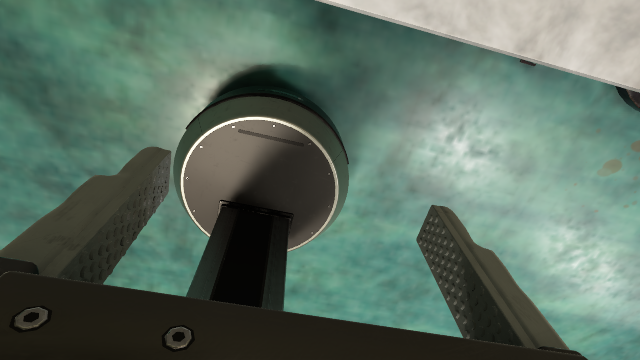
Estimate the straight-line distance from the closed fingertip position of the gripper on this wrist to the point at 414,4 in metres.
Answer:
0.309

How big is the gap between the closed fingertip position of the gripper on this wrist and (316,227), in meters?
0.998

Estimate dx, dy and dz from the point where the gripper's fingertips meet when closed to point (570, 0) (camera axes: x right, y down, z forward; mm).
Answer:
(273, -198, 222)

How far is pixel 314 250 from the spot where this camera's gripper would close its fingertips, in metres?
1.374

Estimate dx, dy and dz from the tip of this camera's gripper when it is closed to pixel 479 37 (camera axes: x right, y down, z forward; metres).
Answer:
(0.182, -0.164, 0.235)

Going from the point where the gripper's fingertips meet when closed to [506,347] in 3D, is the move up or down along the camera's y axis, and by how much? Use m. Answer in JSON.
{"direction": "down", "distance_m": 0.025}

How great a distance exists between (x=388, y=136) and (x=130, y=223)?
122.5 centimetres

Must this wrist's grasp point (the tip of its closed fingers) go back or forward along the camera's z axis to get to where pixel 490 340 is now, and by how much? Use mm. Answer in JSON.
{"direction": "back", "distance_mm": 50}

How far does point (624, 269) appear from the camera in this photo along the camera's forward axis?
5.306 feet

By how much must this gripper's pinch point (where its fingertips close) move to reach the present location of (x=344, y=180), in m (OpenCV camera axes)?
(0.084, -0.006, 0.959)

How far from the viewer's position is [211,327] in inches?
2.26

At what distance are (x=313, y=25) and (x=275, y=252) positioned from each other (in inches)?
27.77

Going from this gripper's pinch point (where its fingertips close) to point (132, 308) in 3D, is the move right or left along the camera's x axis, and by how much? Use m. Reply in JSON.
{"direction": "left", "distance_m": 0.023}

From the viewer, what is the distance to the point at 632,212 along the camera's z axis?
147.8 cm

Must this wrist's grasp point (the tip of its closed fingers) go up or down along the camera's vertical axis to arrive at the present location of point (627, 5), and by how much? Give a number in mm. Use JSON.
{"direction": "up", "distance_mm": 195}

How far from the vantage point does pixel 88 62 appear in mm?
1129

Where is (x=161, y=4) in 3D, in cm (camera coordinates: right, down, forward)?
(-47.8, -52.9, 106.5)

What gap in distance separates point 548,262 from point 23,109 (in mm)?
2141

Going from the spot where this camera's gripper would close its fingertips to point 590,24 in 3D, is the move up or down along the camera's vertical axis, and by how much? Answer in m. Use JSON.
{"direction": "up", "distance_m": 0.178}

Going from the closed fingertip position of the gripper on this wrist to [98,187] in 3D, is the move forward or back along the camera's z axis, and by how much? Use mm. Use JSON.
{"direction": "back", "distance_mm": 48}
